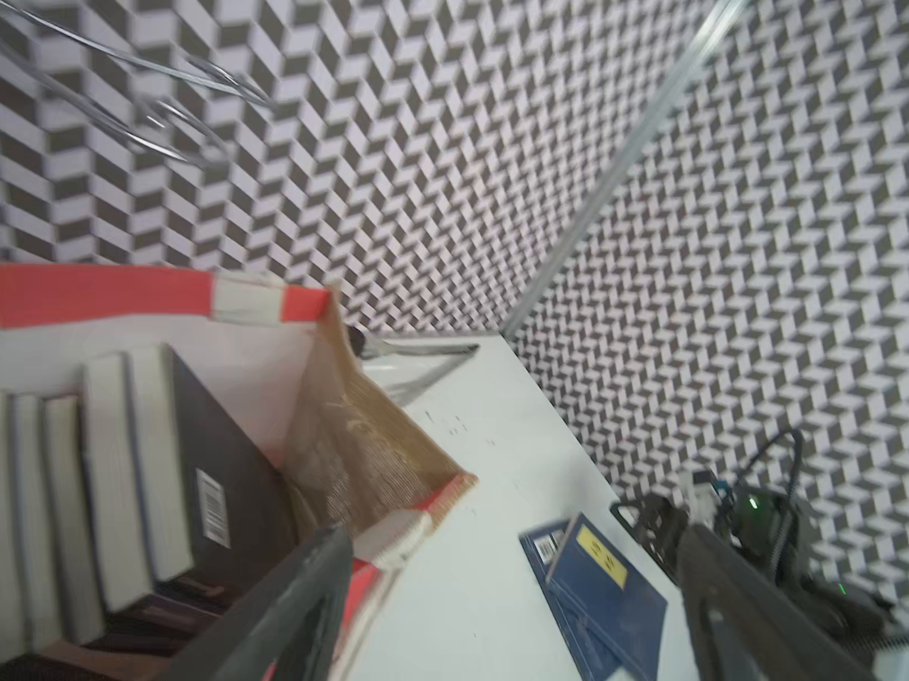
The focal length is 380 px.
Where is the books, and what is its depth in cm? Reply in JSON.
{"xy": [109, 460], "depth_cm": 19.3}
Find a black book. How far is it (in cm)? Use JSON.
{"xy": [233, 467], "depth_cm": 27.2}
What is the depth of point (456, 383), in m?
0.771
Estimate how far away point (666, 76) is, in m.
0.671
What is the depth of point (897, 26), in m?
0.494
